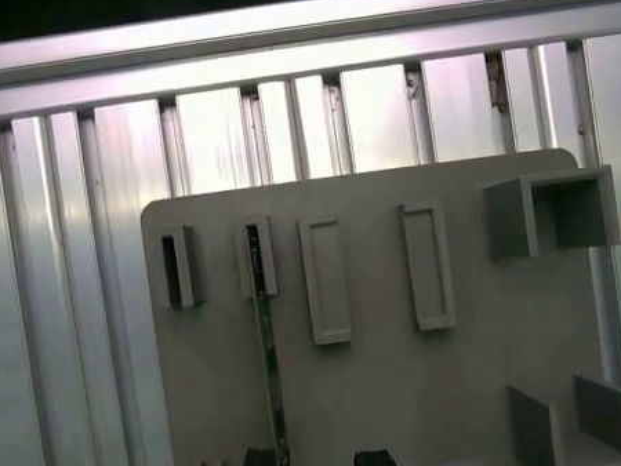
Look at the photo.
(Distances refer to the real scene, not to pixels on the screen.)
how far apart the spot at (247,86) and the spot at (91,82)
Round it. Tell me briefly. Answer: Around 7 cm.
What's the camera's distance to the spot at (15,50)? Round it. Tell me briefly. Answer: About 26 cm.
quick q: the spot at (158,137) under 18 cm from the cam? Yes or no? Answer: no
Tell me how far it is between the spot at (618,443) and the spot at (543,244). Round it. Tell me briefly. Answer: That's roughly 9 cm.
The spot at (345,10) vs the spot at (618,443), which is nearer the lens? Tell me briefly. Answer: The closer one is the spot at (618,443).
